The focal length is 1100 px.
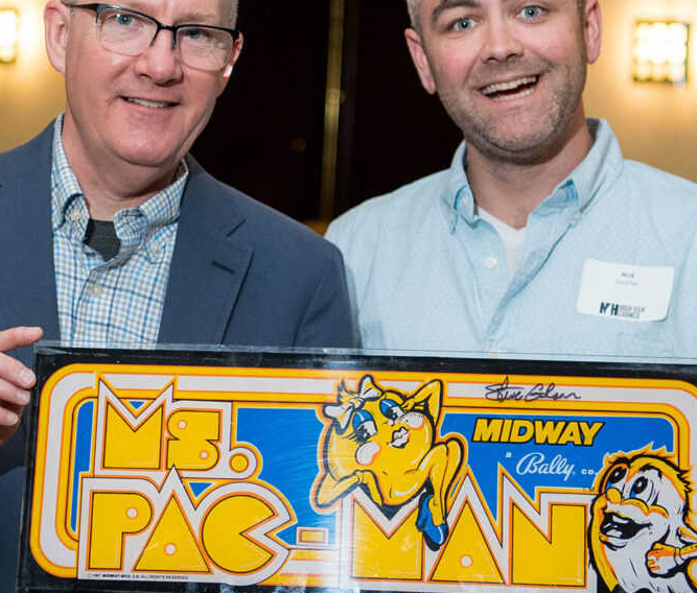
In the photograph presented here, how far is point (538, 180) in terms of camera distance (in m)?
1.75

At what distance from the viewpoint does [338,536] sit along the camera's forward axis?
52.2 inches

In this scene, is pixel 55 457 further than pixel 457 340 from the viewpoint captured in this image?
No

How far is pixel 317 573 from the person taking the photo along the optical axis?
1319mm

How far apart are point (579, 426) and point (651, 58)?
19.0 feet

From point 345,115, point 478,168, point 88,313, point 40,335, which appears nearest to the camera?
point 40,335

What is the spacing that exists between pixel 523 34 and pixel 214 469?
82cm

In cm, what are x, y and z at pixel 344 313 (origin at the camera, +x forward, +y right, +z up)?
(163, -1, -3)

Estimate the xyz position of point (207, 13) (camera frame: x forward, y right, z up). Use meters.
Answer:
(1.52, -0.20, 0.39)

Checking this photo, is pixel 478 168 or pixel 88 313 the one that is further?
pixel 478 168

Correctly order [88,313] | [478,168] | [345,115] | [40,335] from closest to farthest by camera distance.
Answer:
[40,335] < [88,313] < [478,168] < [345,115]

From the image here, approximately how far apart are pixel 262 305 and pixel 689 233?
65 centimetres

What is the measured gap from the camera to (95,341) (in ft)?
4.87

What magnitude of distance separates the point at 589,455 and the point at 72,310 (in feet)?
2.32

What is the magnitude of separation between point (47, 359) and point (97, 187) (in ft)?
1.17

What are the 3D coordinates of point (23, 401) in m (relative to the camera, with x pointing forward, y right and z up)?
(1.26, -0.37, -0.12)

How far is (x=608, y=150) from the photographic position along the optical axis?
5.79ft

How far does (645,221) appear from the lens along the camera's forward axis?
1.70 m

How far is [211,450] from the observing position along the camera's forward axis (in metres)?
1.33

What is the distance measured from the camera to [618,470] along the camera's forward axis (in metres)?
1.33

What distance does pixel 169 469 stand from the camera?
1330mm

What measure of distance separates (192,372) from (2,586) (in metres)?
0.38
